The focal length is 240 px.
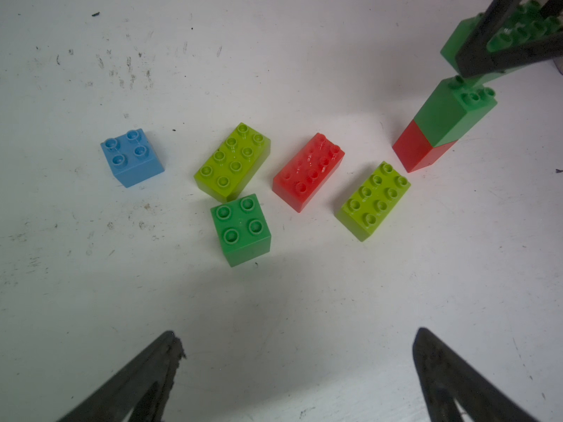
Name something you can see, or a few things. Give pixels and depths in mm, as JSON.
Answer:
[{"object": "red oblong brick", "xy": [308, 171], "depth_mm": 195}, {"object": "blue square brick", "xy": [131, 157], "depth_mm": 191}, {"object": "loose green square brick", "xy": [241, 230], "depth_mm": 155}, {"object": "lime oblong brick", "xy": [372, 200], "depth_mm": 191}]

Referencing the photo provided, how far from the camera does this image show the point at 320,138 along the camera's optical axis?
208 mm

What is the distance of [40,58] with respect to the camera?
0.808 feet

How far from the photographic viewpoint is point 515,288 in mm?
192

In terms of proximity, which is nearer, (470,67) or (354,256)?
(470,67)

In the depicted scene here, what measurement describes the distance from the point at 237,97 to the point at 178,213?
128 mm

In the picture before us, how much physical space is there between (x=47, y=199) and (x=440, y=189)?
0.34m

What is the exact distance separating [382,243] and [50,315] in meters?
0.24

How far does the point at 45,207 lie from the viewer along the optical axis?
0.629 feet

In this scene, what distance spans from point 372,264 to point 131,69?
29.3 centimetres

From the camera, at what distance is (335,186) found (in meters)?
0.22

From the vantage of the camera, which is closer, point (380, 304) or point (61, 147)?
point (380, 304)

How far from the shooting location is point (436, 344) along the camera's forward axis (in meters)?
0.08

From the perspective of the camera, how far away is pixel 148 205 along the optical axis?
0.20 m

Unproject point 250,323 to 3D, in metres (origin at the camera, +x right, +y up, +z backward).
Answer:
(-0.022, -0.074, -0.170)

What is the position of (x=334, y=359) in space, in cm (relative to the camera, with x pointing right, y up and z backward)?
(3.8, -9.7, -16.5)

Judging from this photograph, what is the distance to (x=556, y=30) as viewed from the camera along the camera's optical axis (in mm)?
104

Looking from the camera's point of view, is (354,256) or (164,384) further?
(354,256)
